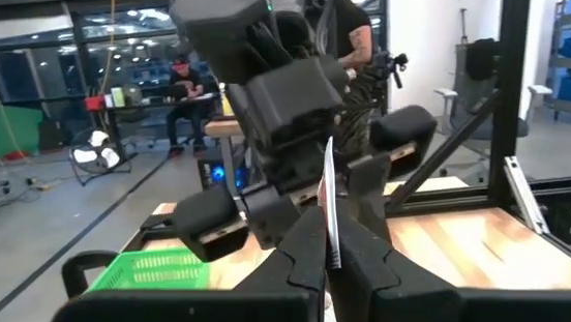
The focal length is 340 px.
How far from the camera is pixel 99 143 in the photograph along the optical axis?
3.83 meters

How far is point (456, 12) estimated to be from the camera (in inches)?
157.40

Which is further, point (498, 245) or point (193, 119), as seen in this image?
point (193, 119)

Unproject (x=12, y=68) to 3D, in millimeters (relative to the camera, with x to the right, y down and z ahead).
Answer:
(-3542, -1197, 4429)

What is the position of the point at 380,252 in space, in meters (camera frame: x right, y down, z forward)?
(0.021, 0.020, 0.072)

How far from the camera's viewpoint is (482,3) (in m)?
3.91

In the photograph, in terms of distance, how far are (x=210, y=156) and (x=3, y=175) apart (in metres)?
3.25

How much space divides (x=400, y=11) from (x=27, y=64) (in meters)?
4.81

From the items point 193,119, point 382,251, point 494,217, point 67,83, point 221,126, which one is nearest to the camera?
point 382,251

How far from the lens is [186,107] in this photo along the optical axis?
393.2 centimetres

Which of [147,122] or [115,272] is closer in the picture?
[115,272]

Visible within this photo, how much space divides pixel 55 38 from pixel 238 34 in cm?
525.6

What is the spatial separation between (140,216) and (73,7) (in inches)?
123.56

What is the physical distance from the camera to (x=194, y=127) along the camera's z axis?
13.410 feet

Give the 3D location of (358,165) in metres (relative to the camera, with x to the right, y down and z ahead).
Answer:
(0.047, 0.003, 0.215)

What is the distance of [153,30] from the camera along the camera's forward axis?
4237 millimetres

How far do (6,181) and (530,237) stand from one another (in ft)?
15.13

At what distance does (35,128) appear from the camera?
4543 mm

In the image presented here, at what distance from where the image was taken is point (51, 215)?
9.899ft

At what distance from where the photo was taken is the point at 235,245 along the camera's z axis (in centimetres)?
24.4

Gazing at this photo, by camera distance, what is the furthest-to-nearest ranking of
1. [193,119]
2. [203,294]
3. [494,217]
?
[193,119] > [494,217] > [203,294]

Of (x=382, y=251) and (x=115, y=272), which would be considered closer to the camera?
(x=382, y=251)

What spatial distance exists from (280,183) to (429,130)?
0.354 feet
